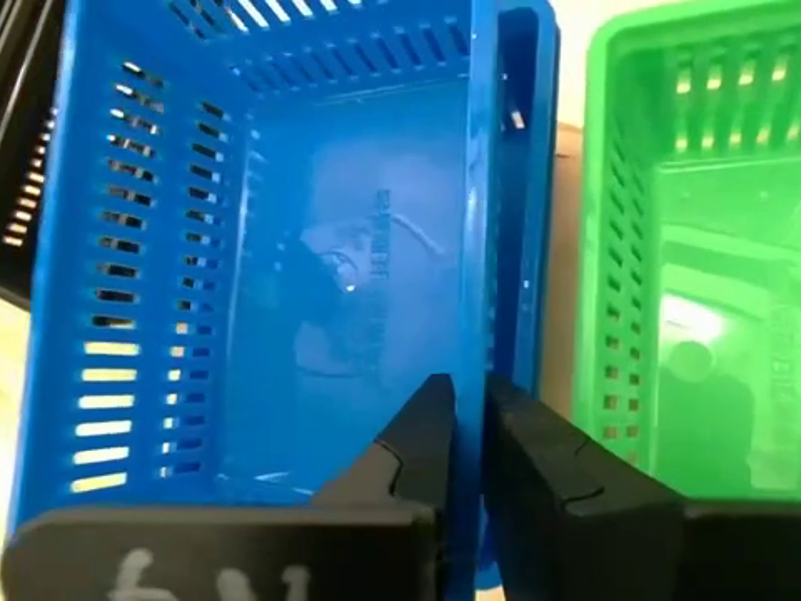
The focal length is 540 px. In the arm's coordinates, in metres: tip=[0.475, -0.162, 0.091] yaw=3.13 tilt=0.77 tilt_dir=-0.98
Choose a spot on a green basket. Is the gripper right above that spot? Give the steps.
Green basket: pixel (758, 359)
Spot straight below the gripper: (564, 417)
Offset right in the image ≈ 0.059 m
Offset up in the image ≈ 0.016 m
Image right, in the arm's axes = (cos(yaw), sin(yaw)) = (cos(3.13), sin(3.13)) = (-1.000, 0.012)
Image up, in the arm's axes = (-sin(yaw), cos(yaw)) = (-0.012, -1.000)
Move = offset right · image right + offset up · image up = 0.059 · (-1.000, 0.012) + 0.016 · (-0.012, -1.000) = (-0.059, -0.015) m
Target = tip + move = (0.475, -0.162) + (-0.059, -0.015) = (0.416, -0.177) m
Length of the move = √((-0.059)² + (-0.015)²) = 0.061 m
Lined up (within 0.02 m)? 0.061 ≥ 0.02, so no
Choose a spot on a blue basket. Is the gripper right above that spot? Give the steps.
Blue basket: pixel (267, 269)
Spot straight below the gripper: (564, 417)
Offset right in the image ≈ -0.093 m
Offset up in the image ≈ 0.052 m
Image right, in the arm's axes = (cos(yaw), sin(yaw)) = (cos(3.13), sin(3.13)) = (-1.000, 0.012)
Image up, in the arm's axes = (-sin(yaw), cos(yaw)) = (-0.012, -1.000)
Move = offset right · image right + offset up · image up = -0.093 · (-1.000, 0.012) + 0.052 · (-0.012, -1.000) = (0.092, -0.053) m
Target = tip + move = (0.475, -0.162) + (0.092, -0.053) = (0.567, -0.215) m
Length of the move = √(0.092² + (-0.053)²) = 0.106 m
Lined up (within 0.02 m)? 0.106 ≥ 0.02, so no
